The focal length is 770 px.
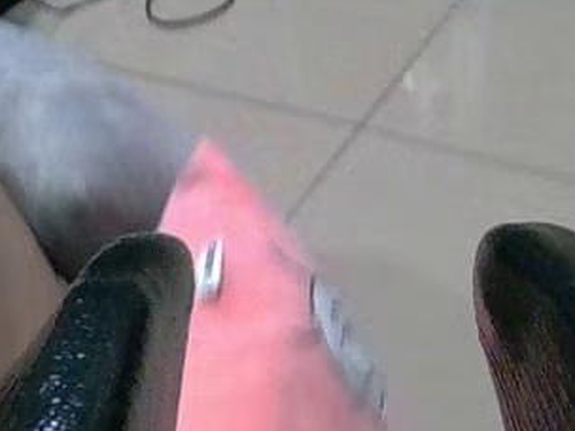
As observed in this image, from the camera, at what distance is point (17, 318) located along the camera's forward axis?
35.7 cm

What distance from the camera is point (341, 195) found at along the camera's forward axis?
88.7 cm

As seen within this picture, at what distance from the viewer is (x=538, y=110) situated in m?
0.925

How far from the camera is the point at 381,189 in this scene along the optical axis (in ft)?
2.891

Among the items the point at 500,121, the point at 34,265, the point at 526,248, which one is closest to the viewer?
the point at 526,248

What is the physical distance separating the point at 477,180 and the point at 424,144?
0.277 ft

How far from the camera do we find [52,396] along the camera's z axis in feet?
0.203

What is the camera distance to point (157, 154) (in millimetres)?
479

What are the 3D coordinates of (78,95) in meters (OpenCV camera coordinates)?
(-0.133, -0.076, 0.487)

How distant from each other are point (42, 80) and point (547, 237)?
0.452 m

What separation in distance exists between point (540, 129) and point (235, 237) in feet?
2.157

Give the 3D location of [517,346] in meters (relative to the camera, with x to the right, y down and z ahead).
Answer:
(0.025, 0.015, 0.087)

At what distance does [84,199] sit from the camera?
1.388ft

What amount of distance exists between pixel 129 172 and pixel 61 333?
393 millimetres

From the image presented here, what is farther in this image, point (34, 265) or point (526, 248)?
point (34, 265)

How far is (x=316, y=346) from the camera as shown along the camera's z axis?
1.034ft

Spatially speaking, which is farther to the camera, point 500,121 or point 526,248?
point 500,121

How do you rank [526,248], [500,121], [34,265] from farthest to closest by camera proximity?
[500,121], [34,265], [526,248]

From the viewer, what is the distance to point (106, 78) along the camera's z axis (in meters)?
0.520

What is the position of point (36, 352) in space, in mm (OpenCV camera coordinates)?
(-22, 12, 68)

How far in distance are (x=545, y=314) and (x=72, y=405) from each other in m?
0.047
